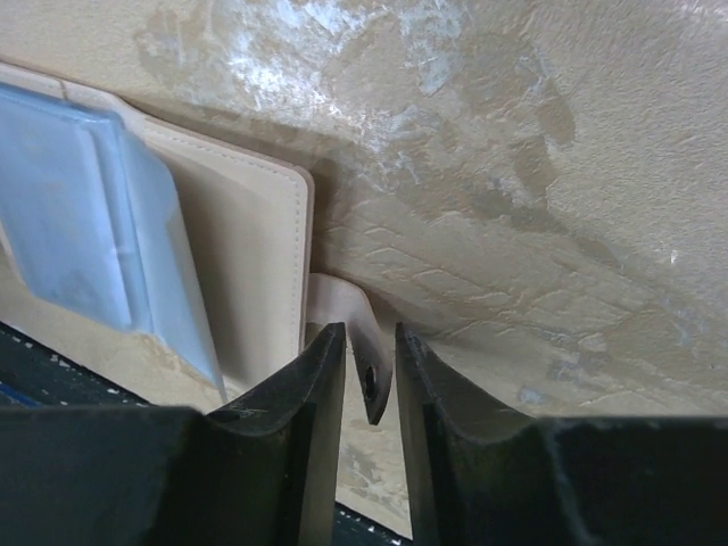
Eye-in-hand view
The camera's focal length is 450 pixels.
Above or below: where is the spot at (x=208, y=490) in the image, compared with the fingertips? Below
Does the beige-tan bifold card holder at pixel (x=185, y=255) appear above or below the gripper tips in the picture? Above
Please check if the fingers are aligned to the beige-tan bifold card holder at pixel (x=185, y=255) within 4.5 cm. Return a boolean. False
